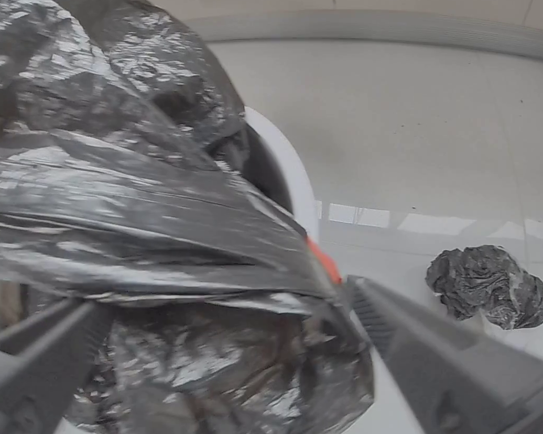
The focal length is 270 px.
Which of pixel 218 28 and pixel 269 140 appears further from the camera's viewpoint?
pixel 218 28

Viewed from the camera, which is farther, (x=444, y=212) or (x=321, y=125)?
(x=321, y=125)

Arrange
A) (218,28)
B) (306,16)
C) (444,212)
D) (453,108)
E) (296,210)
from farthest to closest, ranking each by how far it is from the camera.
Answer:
(218,28) → (306,16) → (453,108) → (444,212) → (296,210)

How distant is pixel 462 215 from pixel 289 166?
0.346 meters

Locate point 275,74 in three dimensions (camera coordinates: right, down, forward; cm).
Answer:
(1.6, -29.7, 52.2)

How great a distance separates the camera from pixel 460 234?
0.366 meters

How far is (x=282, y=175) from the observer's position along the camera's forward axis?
0.168 m

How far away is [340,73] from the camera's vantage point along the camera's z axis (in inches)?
19.47

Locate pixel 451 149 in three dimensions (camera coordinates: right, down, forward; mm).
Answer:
(301, -95, 407)

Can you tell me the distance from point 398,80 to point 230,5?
0.373m

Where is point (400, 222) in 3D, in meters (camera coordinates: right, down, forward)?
(0.186, 0.014, 0.388)

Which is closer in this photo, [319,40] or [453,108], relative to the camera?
[453,108]

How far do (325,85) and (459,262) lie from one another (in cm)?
38.3

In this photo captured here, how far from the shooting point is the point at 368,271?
0.375 meters

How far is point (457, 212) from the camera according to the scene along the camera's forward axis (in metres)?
0.377

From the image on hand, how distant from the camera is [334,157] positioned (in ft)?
1.434

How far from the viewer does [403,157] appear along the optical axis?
0.417 meters

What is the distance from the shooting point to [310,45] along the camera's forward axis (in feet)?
1.761

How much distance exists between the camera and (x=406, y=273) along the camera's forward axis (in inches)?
14.37

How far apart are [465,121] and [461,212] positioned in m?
0.172

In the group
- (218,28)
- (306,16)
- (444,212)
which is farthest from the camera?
(218,28)

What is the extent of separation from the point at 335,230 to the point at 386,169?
0.127 meters

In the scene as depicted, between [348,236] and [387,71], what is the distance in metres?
0.341
